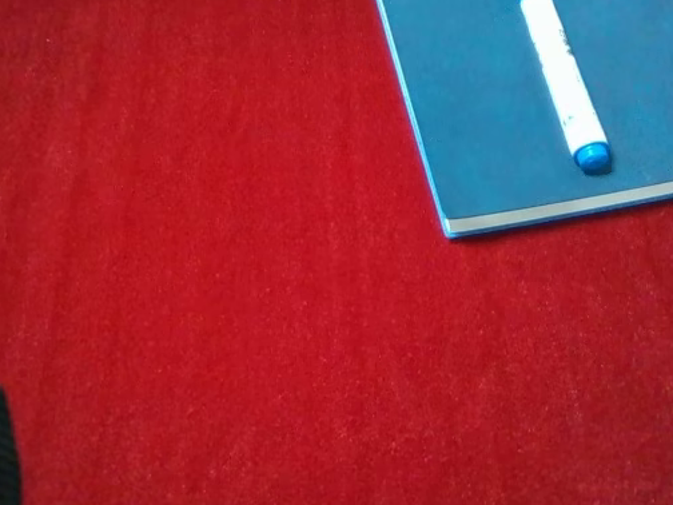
How distant is the notebook at (x=473, y=82) from the point at (x=597, y=331)? Roughly is fine. Estimated: 139 millimetres.
Compute the depth of the notebook at (x=473, y=82) in camera coordinates. Roughly is fine. The notebook at (x=473, y=82) sits about 412 millimetres away.
Is it the point at (x=130, y=195) or the point at (x=395, y=460) that's farther from the camera? The point at (x=130, y=195).
In this picture, how far from the camera is the point at (x=597, y=331)? Roughly is fine. Depth: 363 millimetres.
How far does the point at (x=318, y=103) lie from the point of view of this shot? Roughly is fine. I'd say 430 millimetres.
What's the depth to the point at (x=223, y=311)? Roughly is fine. It's roughly 375 millimetres from the lens.
